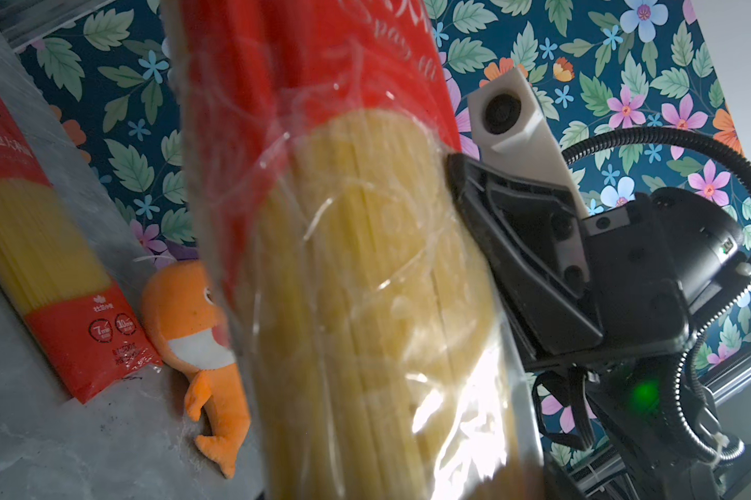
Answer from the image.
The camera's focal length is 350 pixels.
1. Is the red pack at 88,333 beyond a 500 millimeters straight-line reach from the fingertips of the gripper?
no
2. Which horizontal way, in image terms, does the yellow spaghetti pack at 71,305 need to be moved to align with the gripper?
right
